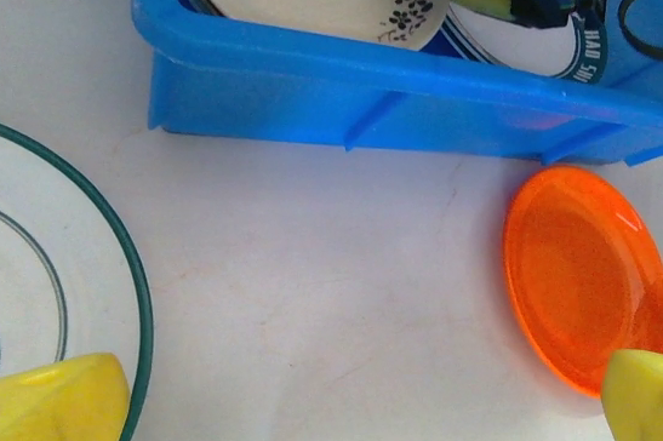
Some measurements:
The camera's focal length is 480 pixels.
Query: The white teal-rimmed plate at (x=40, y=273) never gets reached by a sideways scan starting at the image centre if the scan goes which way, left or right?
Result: right
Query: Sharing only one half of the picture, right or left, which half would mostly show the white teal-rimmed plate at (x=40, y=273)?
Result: left
